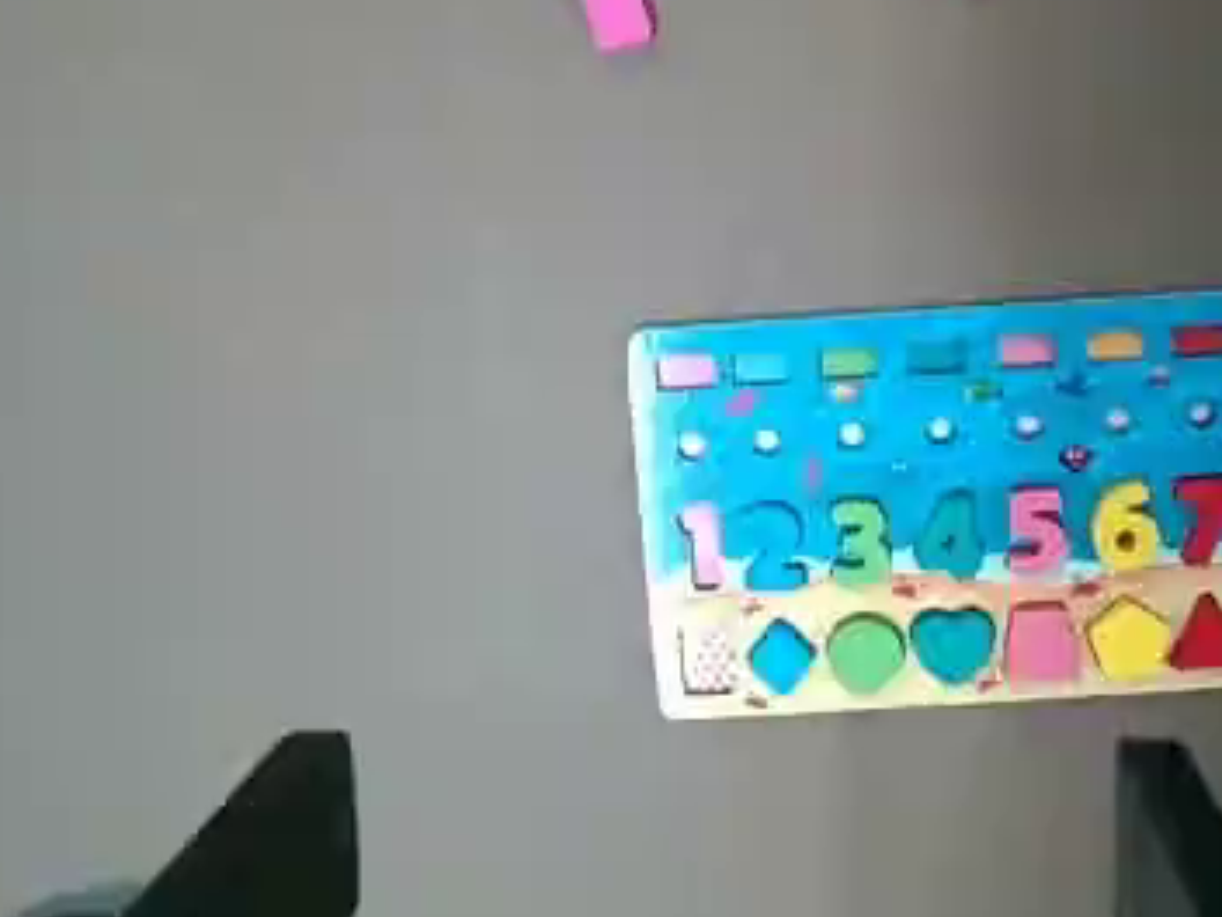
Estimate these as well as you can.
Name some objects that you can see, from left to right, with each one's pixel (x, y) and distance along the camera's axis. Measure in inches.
1. pink block: [671, 369], 23.3 in
2. pink number five: [699, 522], 23.6 in
3. blue diamond: [782, 654], 23.9 in
4. green circle: [862, 651], 23.9 in
5. green number three: [862, 526], 23.6 in
6. teal heart: [956, 644], 23.8 in
7. pink block: [1011, 349], 23.2 in
8. pink number five: [1039, 540], 23.6 in
9. pink block: [1043, 644], 23.8 in
10. yellow number six: [1126, 533], 23.6 in
11. yellow pentagon: [1130, 640], 23.8 in

